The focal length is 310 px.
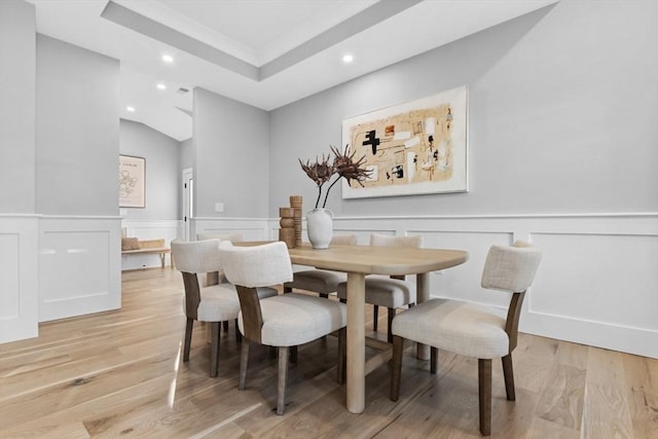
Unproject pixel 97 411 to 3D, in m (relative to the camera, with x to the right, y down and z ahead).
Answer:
(-1.06, 0.88, 1.44)

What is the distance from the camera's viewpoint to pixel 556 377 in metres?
1.78

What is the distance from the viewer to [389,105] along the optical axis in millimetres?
3363

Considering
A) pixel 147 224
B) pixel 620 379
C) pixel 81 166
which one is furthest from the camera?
pixel 147 224

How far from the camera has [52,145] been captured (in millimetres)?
2852

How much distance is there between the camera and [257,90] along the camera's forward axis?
404cm

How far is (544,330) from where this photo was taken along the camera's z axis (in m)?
2.45

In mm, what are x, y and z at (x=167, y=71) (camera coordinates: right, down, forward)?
(-1817, -1661, 3521)

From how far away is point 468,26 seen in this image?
2.69 m

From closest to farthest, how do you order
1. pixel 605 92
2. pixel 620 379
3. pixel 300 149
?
pixel 620 379
pixel 605 92
pixel 300 149

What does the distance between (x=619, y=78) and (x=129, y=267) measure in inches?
273

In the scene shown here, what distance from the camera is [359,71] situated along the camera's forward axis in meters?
3.52

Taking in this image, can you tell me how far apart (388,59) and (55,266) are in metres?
3.76

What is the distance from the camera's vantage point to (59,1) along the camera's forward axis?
243 centimetres

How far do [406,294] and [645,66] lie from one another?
2194 mm

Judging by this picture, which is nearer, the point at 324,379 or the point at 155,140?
the point at 324,379

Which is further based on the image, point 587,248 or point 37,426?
point 587,248

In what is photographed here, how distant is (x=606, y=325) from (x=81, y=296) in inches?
171

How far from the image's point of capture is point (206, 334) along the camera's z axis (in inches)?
97.0

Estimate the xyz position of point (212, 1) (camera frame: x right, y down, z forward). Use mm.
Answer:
(-1035, -1933, 2783)

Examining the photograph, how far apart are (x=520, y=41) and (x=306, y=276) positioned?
257 centimetres

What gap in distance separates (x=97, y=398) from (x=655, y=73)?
3796mm
